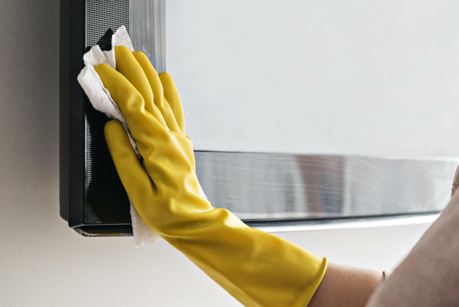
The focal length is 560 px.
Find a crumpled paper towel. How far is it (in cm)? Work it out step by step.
Location: (114, 112)
Opposite edges: (96, 46), (145, 243)
Size in the image = √((145 − 96)² + (243 − 46)²) = 203 px
Physical size ≈ 19.5 cm
Depth = focal length × physical size ÷ size in the image = 560 × 19.5 ÷ 203 = 53.8 cm
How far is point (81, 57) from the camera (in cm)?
53.7
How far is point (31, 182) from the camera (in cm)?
58.8
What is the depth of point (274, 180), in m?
0.680
